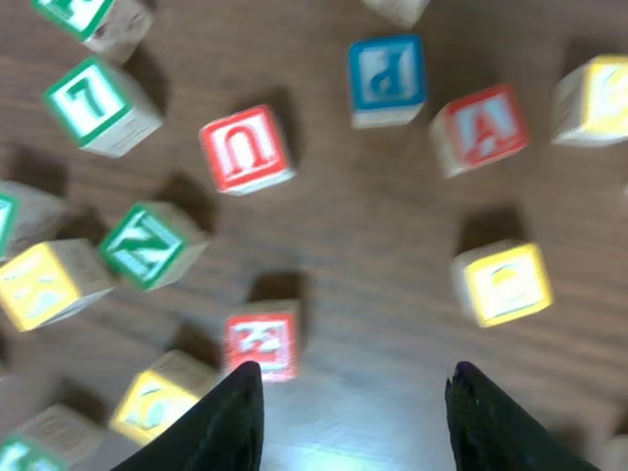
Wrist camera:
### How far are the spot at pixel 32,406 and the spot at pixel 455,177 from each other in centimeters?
The segment joining the spot at pixel 32,406 and the spot at pixel 455,177 has a length of 25.0 cm.

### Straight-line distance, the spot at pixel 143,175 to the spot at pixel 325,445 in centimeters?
The distance from the spot at pixel 143,175 to the spot at pixel 325,445 is 16.7 cm.

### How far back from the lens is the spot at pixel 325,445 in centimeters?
The spot at pixel 325,445 is at a depth of 22.1 cm.

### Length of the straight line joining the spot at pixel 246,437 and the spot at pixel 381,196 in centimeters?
distance from the spot at pixel 246,437 to the spot at pixel 381,196 is roughly 14.9 cm

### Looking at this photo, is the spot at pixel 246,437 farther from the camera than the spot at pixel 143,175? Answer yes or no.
No

